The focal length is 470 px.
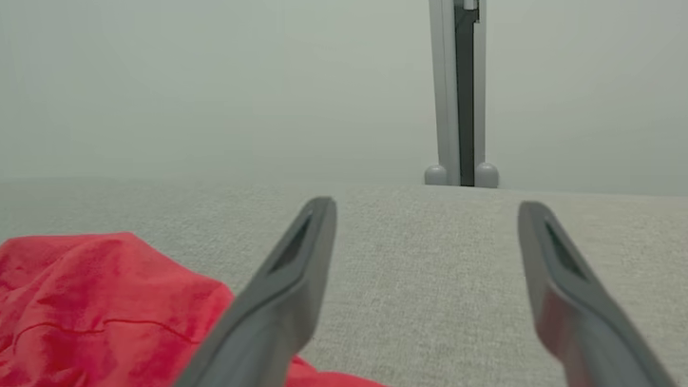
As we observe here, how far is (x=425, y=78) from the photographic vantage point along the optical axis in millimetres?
719

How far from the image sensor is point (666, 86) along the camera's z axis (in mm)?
604

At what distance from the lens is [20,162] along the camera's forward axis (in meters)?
1.123

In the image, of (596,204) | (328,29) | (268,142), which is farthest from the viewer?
(268,142)

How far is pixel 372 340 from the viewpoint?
10.26 inches

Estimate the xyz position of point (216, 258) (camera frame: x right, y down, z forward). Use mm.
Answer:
(-91, 47, 365)

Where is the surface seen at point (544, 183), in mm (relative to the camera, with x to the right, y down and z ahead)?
(335, -18, 741)

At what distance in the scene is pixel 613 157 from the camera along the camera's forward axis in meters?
0.678

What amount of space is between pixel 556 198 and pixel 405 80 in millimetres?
392

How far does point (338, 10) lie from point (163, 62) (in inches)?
13.43

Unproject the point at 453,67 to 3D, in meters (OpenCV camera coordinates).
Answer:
(0.169, -0.195, 0.705)

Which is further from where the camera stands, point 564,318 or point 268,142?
point 268,142

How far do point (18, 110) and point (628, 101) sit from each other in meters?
1.145

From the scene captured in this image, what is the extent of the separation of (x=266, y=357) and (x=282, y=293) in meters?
0.012

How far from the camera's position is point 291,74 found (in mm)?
798

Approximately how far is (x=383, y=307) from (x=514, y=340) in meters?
0.080

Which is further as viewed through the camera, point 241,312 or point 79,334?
point 79,334

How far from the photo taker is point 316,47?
759mm

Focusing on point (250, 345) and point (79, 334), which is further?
point (79, 334)

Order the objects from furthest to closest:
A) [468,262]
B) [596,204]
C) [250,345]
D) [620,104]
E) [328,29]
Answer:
[328,29] > [620,104] > [596,204] > [468,262] > [250,345]

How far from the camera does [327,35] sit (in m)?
0.746

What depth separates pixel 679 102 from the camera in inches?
23.86

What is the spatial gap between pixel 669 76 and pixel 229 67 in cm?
69.6
